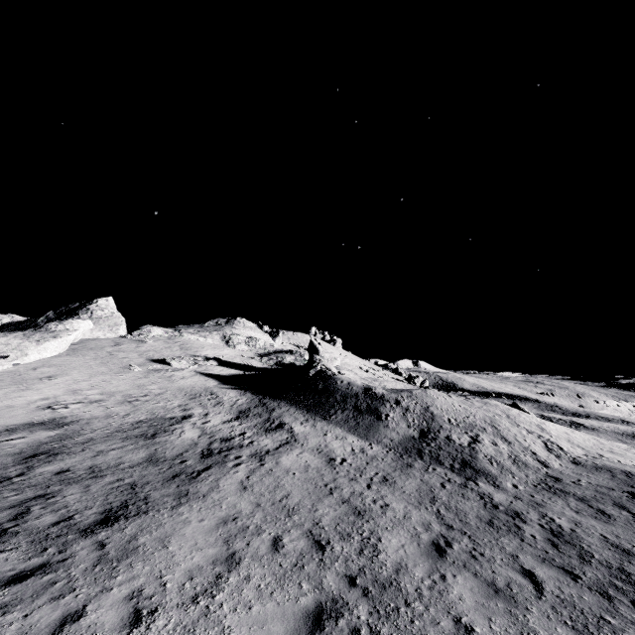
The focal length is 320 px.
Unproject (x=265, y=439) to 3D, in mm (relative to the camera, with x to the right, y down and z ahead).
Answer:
(-2825, 6592, 17219)

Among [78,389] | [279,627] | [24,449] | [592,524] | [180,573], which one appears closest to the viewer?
[279,627]

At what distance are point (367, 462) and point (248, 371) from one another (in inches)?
904

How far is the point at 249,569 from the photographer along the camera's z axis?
698cm

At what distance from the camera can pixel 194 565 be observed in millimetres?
6949

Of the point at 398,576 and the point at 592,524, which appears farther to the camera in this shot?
the point at 592,524

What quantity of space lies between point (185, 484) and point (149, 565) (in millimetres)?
4574

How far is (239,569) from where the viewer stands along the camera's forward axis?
22.8ft

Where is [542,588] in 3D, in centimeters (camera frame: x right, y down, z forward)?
(482, 582, 680)

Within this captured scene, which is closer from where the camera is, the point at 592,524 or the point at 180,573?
the point at 180,573

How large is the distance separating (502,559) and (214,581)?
684 centimetres

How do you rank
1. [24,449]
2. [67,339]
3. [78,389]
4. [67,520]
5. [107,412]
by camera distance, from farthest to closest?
[67,339] > [78,389] > [107,412] > [24,449] > [67,520]

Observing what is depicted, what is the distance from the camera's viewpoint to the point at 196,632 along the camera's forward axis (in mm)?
5258

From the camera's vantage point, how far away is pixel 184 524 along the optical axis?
8.58m

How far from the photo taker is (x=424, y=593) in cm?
652

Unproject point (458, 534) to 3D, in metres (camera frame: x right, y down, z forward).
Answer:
(4.00, 6.13, 8.98)

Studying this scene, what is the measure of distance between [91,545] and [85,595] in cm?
189

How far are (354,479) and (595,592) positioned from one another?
7.28 meters

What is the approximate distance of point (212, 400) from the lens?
2438 centimetres

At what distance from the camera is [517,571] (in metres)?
7.39

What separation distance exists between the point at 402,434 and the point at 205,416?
12.4m

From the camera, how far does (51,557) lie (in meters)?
6.93

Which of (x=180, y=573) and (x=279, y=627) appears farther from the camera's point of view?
(x=180, y=573)
